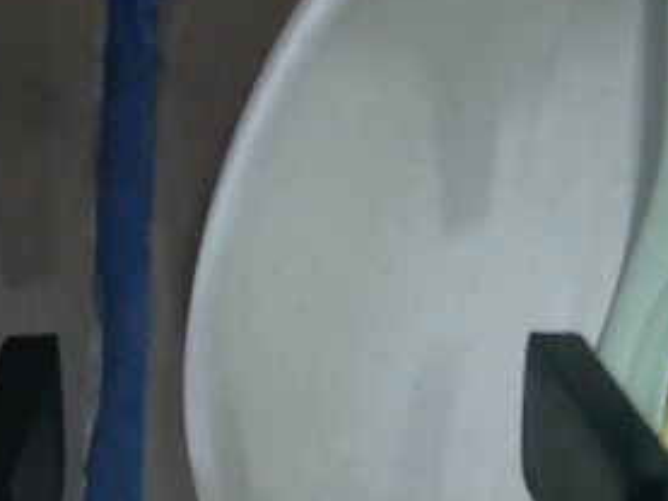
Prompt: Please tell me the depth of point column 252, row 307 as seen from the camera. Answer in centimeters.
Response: 17.7cm

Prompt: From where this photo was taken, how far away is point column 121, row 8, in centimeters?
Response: 14.9cm

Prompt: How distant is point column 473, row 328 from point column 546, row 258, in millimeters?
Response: 18mm

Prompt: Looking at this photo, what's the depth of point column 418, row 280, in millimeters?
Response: 194mm

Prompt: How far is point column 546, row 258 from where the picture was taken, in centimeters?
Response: 20.3cm

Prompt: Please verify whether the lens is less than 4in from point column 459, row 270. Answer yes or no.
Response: no

